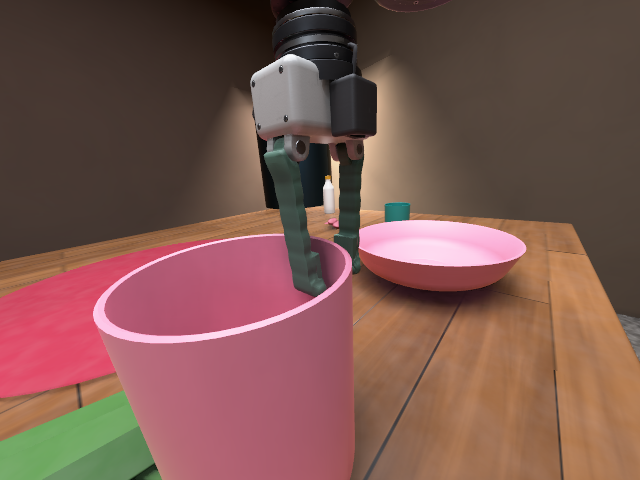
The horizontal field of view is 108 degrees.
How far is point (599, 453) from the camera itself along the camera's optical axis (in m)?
0.200

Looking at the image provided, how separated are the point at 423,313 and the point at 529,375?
149 millimetres

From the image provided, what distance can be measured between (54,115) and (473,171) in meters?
2.824

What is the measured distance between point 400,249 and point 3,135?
2158 millimetres

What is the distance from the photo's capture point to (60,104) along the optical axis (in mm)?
1415

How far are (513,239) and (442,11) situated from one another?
6.834 feet

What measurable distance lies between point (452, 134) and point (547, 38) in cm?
65.5

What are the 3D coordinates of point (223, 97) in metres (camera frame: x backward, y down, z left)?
(-2.116, -1.300, 0.880)

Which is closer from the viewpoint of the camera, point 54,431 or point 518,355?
point 54,431

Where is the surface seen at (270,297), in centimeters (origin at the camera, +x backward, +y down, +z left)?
(-24.5, 6.1, 5.2)

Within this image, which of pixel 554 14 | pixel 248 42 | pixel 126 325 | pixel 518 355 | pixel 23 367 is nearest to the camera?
pixel 126 325

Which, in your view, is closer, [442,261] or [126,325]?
[126,325]

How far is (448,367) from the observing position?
0.963 ft

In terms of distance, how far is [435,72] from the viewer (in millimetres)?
1787

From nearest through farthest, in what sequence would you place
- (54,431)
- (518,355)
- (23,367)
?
(54,431) → (518,355) → (23,367)

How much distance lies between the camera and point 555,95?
141.7cm

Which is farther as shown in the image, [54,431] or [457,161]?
[457,161]

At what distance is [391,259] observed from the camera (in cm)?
41.1

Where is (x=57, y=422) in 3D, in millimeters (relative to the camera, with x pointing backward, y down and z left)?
(-249, 196, 282)

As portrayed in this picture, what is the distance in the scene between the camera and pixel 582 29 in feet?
4.236

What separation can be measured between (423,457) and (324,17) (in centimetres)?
35.0

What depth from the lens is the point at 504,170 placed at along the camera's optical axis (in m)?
1.664

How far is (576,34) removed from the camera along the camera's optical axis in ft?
4.294
